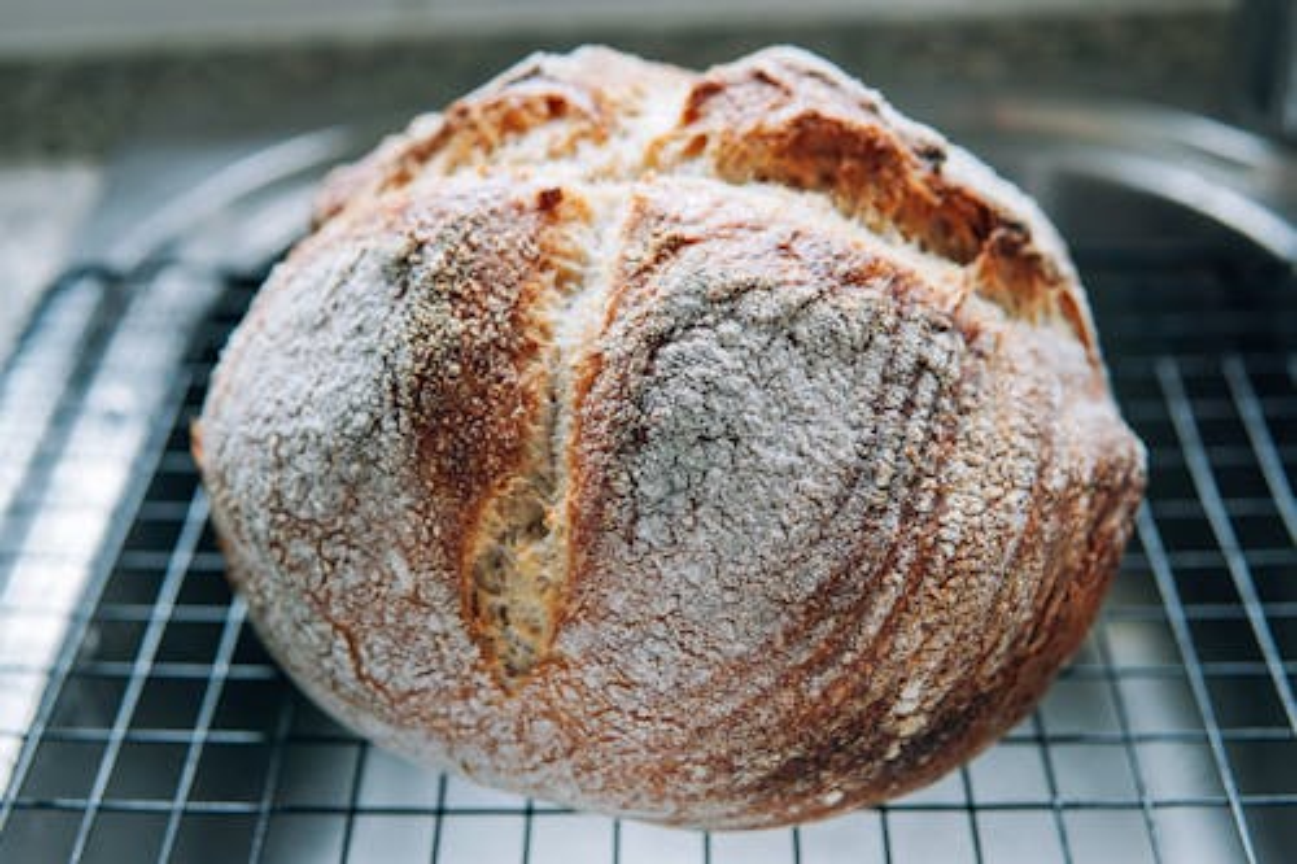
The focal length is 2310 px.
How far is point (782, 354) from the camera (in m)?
0.534
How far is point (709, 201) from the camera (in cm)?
55.7
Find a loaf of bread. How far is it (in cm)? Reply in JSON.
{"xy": [670, 444], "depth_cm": 52.7}
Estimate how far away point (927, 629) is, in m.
0.533
